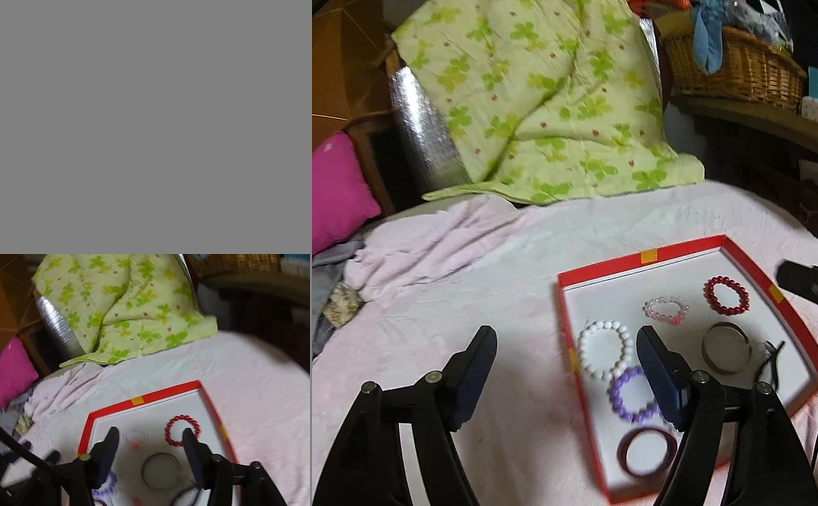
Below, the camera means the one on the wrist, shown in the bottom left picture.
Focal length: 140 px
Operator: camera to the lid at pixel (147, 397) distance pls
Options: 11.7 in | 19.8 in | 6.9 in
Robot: 11.7 in
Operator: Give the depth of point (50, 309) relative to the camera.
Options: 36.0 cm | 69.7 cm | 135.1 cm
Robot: 69.7 cm
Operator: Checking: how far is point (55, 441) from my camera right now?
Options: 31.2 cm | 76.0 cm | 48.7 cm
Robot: 31.2 cm
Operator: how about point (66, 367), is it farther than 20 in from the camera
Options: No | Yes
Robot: Yes
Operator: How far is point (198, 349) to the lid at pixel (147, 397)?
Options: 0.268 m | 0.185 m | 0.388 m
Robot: 0.268 m
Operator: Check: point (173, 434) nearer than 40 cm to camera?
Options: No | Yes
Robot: Yes
